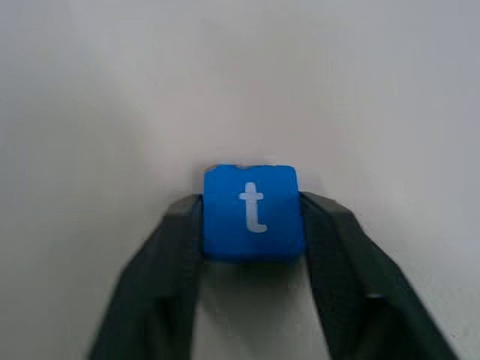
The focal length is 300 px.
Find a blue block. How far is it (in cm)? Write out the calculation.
Location: (252, 215)
Endpoints: (204, 213), (300, 213)
Size in pixels = 300 - 204 = 96 px
Actual size ≈ 3.0 cm
Depth = focal length × actual size / size in pixels = 300 × 3.0 / 96 = 9.4 cm
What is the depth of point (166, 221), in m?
0.07
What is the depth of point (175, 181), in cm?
11.0
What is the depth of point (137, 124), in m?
0.12
